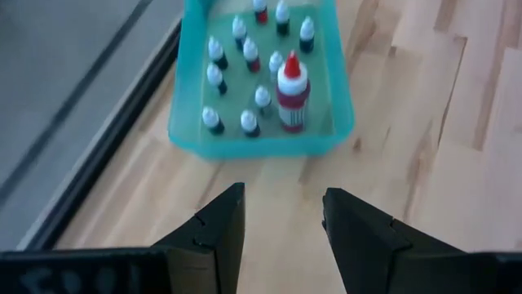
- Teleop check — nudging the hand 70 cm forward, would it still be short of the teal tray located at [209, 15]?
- no
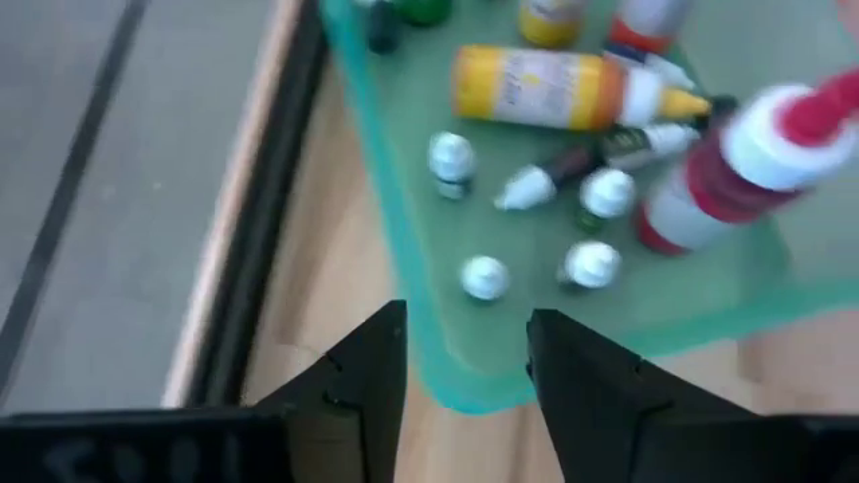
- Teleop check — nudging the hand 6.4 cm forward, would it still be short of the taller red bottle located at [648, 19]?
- yes
